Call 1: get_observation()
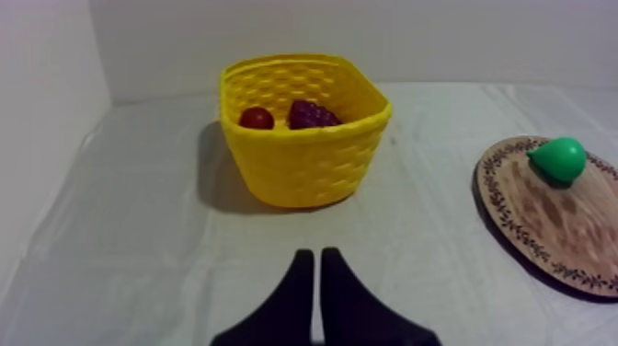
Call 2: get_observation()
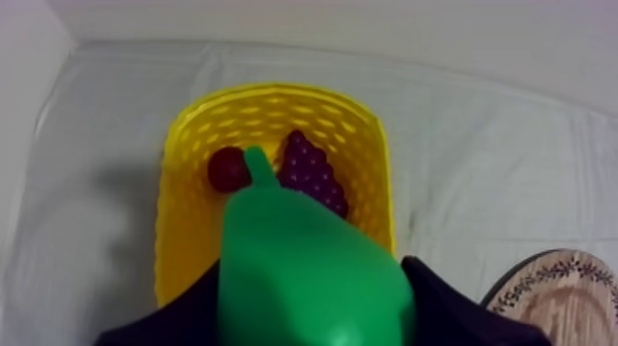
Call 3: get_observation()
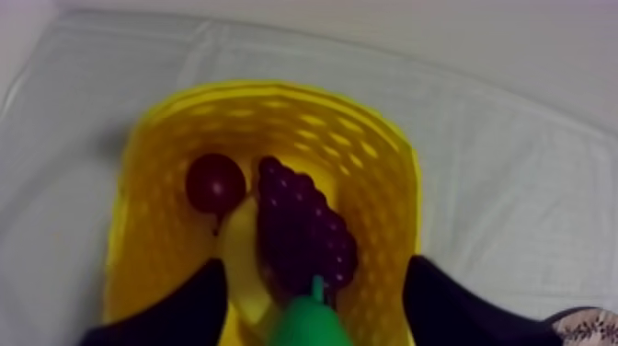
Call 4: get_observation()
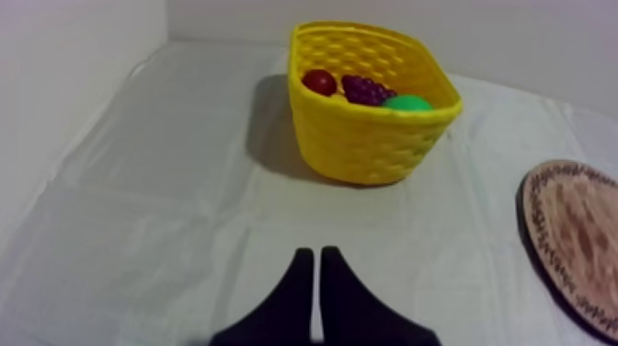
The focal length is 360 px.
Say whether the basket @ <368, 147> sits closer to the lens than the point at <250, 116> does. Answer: yep
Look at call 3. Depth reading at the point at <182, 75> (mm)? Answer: 352
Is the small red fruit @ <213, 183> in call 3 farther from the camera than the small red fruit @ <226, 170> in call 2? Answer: nope
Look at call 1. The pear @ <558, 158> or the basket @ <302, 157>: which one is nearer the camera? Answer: basket
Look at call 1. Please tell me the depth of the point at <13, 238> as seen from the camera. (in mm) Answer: 335
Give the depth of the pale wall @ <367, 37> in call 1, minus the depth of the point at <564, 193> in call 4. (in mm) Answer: 256
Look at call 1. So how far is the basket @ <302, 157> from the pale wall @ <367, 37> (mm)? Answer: 412
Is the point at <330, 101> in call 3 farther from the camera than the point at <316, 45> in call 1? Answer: nope
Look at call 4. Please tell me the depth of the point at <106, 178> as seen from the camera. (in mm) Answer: 379
